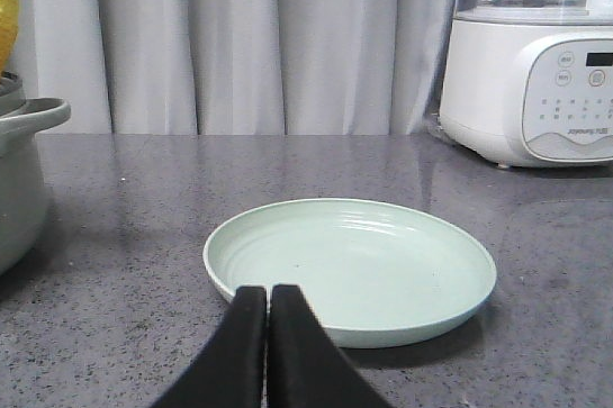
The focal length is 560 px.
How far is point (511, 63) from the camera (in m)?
0.601
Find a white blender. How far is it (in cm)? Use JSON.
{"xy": [535, 89], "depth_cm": 59.0}
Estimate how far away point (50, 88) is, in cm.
78.4
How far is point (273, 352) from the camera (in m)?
0.096
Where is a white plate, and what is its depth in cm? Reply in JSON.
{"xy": [388, 274], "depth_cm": 40.1}
